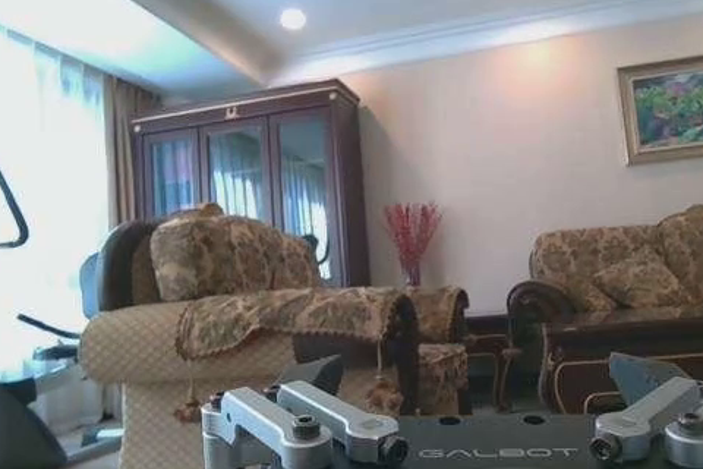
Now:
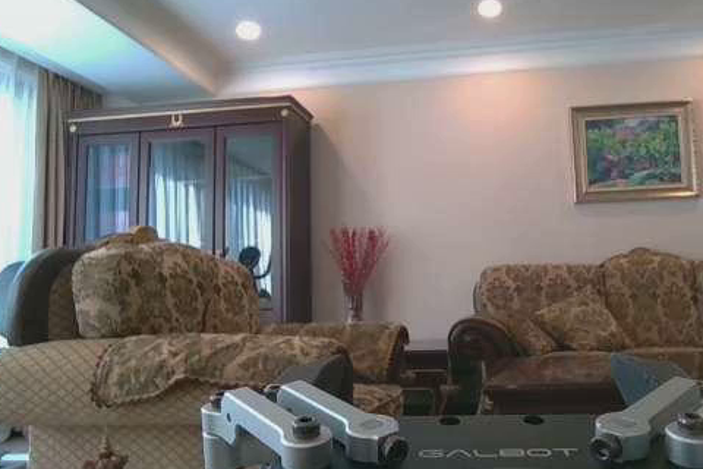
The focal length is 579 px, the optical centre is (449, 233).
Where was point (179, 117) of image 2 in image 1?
[233, 109]
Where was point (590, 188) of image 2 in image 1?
[643, 148]
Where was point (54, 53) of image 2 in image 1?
[117, 58]
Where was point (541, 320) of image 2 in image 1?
[599, 281]
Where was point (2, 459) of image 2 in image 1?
[97, 435]
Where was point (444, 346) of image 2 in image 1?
[503, 311]
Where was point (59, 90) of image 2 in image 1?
[122, 93]
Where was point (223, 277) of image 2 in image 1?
[286, 248]
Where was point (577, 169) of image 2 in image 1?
[628, 130]
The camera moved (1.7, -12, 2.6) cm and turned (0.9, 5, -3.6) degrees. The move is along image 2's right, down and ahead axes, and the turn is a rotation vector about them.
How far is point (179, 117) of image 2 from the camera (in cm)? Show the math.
In image 1: (233, 109)
Lens distortion: small
Without the rotation = (233, 109) rotated by (-0.9, -5, 3.6) degrees = (183, 99)
Shift in y = 99 - 117 = -18 px
Pixels from centre = 99 - 233 = -134 px
Depth = (focal length * move down - pixels from centre * move ahead) / shift = (579 * (-12) - (-134) * 2.6) / (-18) = (-6948 - (-348.4)) / (-18) = -6599.6 / (-18) = 366.6 cm
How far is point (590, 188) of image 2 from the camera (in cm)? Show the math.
In image 1: (643, 148)
Lens distortion: small
Without the rotation = (643, 148) rotated by (-0.9, -5, 3.6) degrees = (592, 170)
Shift in y = 170 - 188 = -18 px
Pixels from centre = 170 - 233 = -63 px
Depth = (focal length * move down - pixels from centre * move ahead) / shift = (579 * (-12) - (-63) * 2.6) / (-18) = (-6948 - (-163.8)) / (-18) = -6784.2 / (-18) = 376.9 cm
